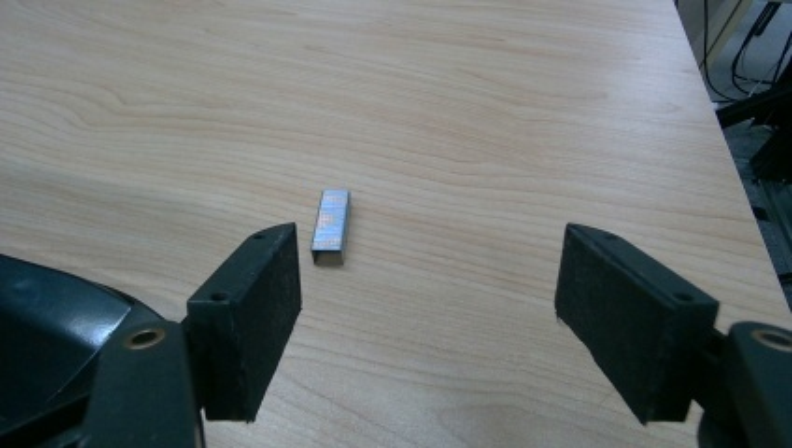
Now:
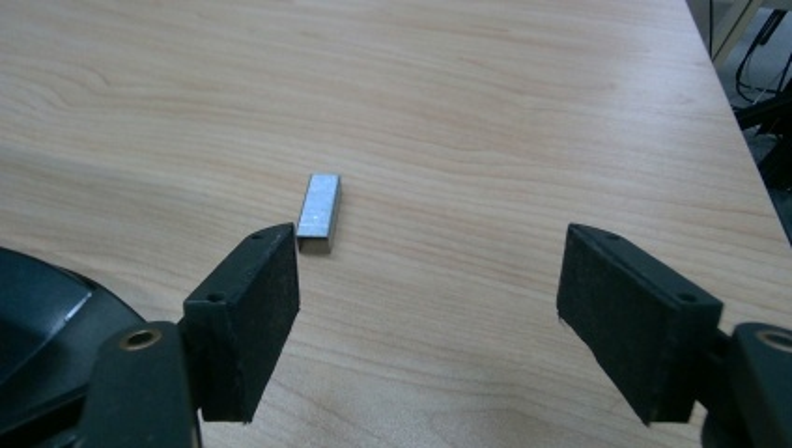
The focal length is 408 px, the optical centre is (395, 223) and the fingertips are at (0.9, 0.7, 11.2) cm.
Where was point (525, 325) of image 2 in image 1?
[523, 329]
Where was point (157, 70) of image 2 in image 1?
[170, 87]
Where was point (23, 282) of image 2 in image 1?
[68, 299]
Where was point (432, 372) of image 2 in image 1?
[439, 373]
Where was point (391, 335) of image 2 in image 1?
[401, 339]
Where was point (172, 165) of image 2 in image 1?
[191, 182]
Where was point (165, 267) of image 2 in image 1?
[191, 281]
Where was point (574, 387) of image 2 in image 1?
[567, 384]
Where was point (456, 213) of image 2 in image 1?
[458, 224]
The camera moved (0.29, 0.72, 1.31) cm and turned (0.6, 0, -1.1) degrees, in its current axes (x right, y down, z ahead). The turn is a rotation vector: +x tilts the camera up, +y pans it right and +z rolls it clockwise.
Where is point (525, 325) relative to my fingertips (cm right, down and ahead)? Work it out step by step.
Match in image 1: (523, 329)
Lens distortion: small, but there's too little parallax to triangulate reliably
Depth by eye ≈ 13.6 cm
Right of the camera = (x − centre x) × depth ÷ focal length = (525 − 395) × 13.6 ÷ 408 = 4.3 cm
Down from the camera = (y − centre y) × depth ÷ focal length = (325 − 223) × 13.6 ÷ 408 = 3.4 cm
From the fingertips = (right, down, depth) − fingertips = (4.3, 3.4, 13.6) − (0.9, 0.7, 11.2) = (3.4, 2.7, 2.4) cm
If I closed now, would that point be between the fingertips? no
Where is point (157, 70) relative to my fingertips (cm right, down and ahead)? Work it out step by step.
Match in image 1: (170, 87)
Lens distortion: small, but there's too little parallax to triangulate reliably
Depth by eye ≈ 25.2 cm
Right of the camera ≈ -14.8 cm
Down from the camera ≈ -9.6 cm
From the fingertips = (right, down, depth) − fingertips = (-14.8, -9.6, 25.2) − (0.9, 0.7, 11.2) = (-15.7, -10.3, 14.0) cm
If I closed now, would that point be between the fingertips? no
